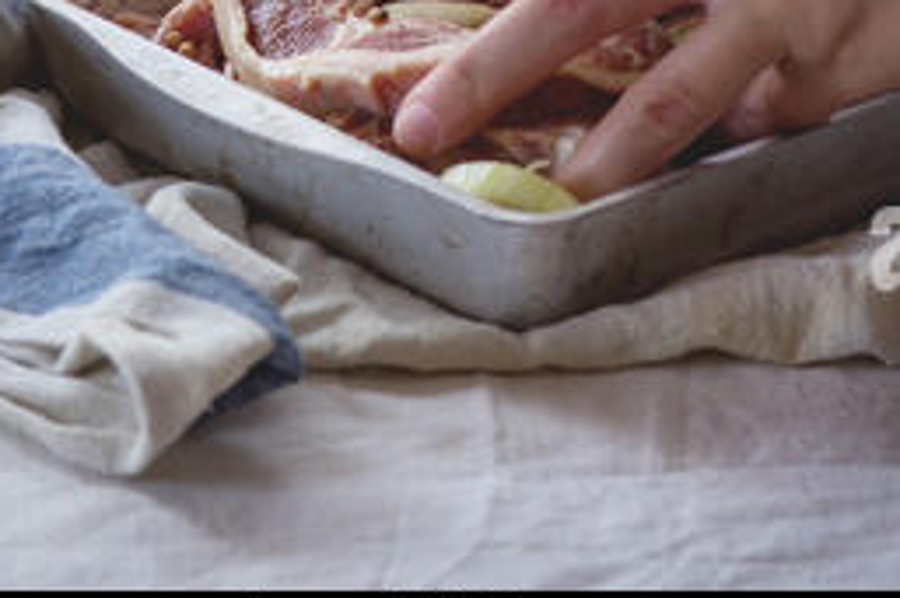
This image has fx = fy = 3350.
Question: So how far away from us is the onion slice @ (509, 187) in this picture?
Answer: around 931 mm

